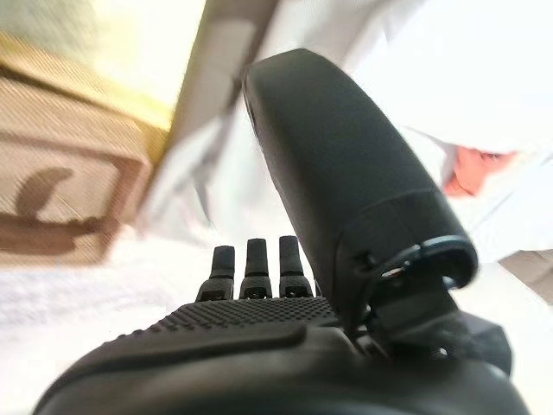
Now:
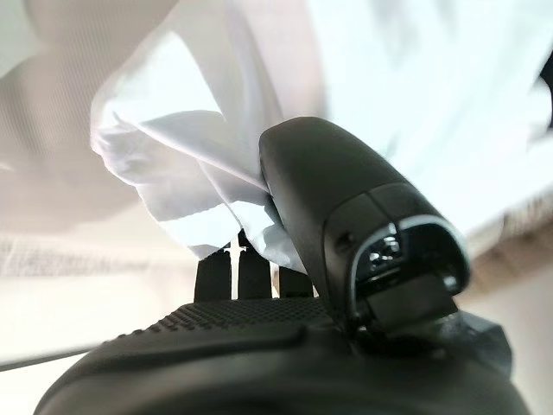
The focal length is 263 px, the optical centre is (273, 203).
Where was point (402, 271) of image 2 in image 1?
on the gripper
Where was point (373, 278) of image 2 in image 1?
on the gripper
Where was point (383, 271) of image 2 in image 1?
on the gripper
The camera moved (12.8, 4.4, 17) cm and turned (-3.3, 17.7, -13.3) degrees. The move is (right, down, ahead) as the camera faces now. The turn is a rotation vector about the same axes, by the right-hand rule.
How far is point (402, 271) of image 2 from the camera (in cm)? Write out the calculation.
In image 1: it moves with the camera, so can't triangulate
Depth by eye ≈ 5.8 cm
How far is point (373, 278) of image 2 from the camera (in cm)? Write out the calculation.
In image 1: it moves with the camera, so can't triangulate
Depth by eye ≈ 5.7 cm
